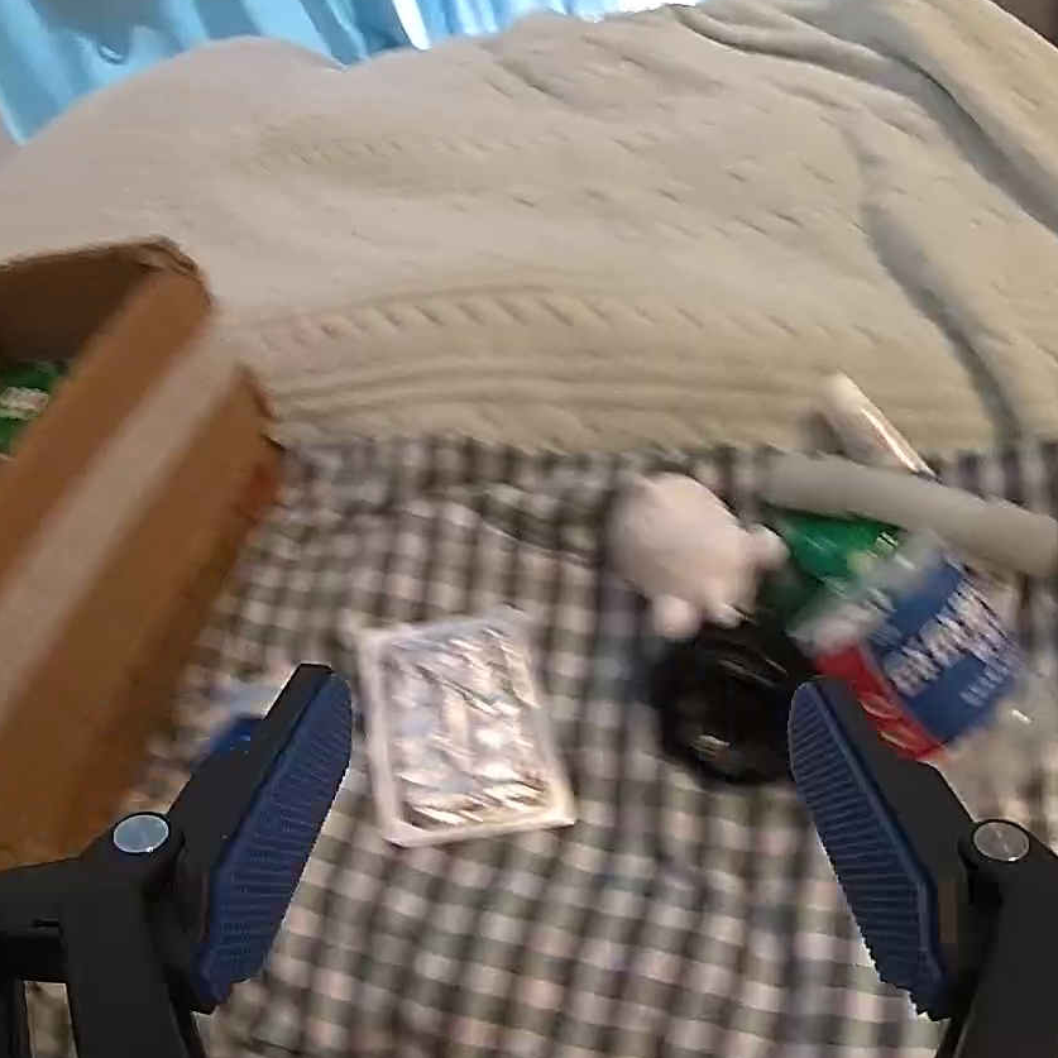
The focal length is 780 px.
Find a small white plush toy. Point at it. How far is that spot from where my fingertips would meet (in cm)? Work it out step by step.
Where the fingertips would meet: pixel (579, 690), depth ≈ 12.9 cm
Small white plush toy: pixel (683, 549), depth ≈ 28.5 cm
Forward = object depth - fingertip depth = 28.5 - 12.9 = 15.6 cm
Right of the fingertips ≈ 3.9 cm
Down from the fingertips ≈ -0.9 cm
Total distance = sqrt(forward^2 + right^2 + down^2) = sqrt(15.6^2 + 3.9^2 + (-0.9)^2) = 16.1 cm
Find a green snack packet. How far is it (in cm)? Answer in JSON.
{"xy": [22, 389], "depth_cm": 37.1}
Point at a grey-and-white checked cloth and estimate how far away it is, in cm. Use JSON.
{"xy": [612, 1040], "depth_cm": 20.2}
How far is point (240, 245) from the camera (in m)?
0.53
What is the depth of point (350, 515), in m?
0.36
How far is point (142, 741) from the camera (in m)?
0.30
